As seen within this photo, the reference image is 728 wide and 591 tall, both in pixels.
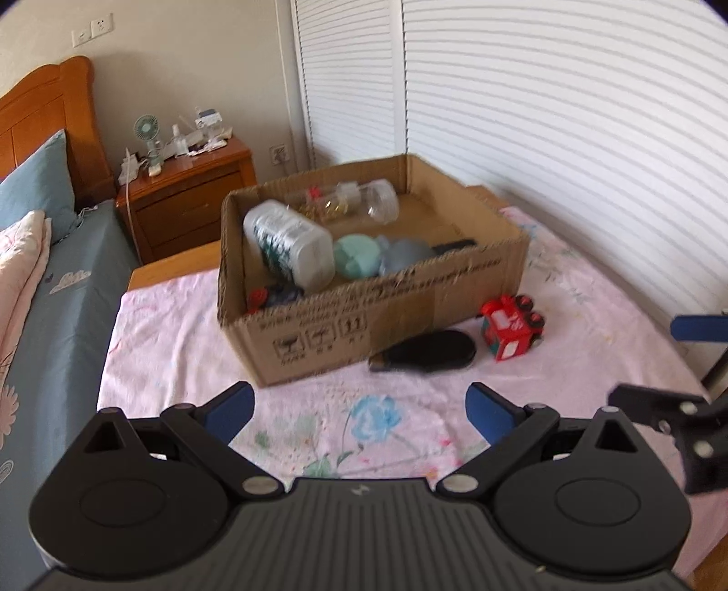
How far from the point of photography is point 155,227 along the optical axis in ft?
3.136

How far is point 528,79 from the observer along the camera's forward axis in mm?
404

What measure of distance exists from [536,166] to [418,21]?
407mm

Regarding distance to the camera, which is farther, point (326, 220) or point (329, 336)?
point (326, 220)

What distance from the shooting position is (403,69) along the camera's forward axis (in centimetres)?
64.4

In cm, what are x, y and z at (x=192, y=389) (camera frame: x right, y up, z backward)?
(-14.5, -7.5, -26.4)

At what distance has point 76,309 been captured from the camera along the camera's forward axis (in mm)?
508

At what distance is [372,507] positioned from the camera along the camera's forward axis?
52 millimetres

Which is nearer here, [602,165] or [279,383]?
[279,383]

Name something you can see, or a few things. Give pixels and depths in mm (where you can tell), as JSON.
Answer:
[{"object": "green round case", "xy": [356, 255], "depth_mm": 313}, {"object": "white bottle", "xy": [288, 244], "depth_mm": 272}, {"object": "cardboard box", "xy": [387, 313], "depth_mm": 250}, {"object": "clear jar", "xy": [365, 205]}, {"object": "red toy train", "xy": [512, 327], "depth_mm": 251}, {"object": "wooden nightstand", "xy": [187, 199], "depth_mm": 966}]

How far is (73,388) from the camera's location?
0.382 m

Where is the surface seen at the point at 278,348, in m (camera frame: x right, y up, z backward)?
(-0.057, -0.031, -0.235)

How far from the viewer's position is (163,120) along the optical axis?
3.453ft

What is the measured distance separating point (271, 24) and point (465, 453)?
5.223 ft

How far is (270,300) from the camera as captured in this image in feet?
0.878

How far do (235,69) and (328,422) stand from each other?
1.455m

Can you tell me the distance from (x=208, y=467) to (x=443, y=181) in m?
0.380

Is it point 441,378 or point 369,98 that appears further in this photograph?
point 369,98
